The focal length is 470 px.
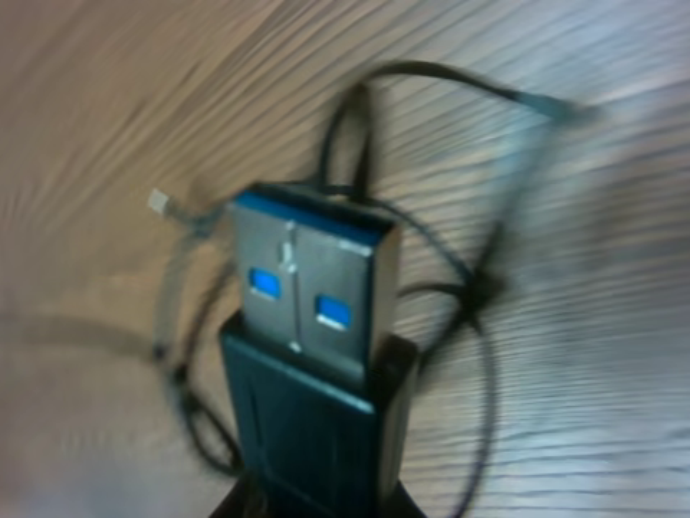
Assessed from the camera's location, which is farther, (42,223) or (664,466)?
(42,223)

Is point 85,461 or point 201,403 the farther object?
point 85,461

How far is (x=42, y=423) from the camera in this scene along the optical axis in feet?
2.004

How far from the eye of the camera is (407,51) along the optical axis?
0.251 metres

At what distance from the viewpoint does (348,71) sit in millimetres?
271

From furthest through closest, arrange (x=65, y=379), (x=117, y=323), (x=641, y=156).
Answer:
1. (x=65, y=379)
2. (x=117, y=323)
3. (x=641, y=156)

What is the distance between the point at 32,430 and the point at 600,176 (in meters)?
0.747

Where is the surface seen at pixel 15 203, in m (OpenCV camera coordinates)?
(-0.364, -0.061, 0.500)

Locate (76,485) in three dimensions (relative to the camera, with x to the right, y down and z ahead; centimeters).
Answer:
(-35.6, 30.1, 60.6)

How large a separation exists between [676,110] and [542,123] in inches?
2.09

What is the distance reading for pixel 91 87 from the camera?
1.272 ft

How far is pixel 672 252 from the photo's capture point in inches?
8.49

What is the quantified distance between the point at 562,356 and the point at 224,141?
0.256m

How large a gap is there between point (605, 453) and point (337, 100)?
0.249 m

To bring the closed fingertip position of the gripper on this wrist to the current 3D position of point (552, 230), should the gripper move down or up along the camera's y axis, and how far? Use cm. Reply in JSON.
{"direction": "up", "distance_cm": 4.9}

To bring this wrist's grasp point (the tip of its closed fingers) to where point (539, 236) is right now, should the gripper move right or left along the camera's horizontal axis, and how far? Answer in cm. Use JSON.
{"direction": "right", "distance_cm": 10.3}

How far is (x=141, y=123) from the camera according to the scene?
1.206 ft

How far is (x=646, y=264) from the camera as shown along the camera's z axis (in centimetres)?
22.2

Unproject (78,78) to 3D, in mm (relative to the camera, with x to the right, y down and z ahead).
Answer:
(-231, -156, 394)

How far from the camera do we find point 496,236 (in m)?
0.253

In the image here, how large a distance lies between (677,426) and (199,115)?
34.5 centimetres

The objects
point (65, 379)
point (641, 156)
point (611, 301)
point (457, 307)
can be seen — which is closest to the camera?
point (641, 156)

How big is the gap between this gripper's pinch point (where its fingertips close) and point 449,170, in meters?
0.191

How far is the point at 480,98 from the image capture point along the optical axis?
0.239m

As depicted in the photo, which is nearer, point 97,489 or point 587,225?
point 587,225

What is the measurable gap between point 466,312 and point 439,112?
4.47 inches

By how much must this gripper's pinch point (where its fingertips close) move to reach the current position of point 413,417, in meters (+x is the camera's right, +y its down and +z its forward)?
(0.048, 0.071, 0.215)
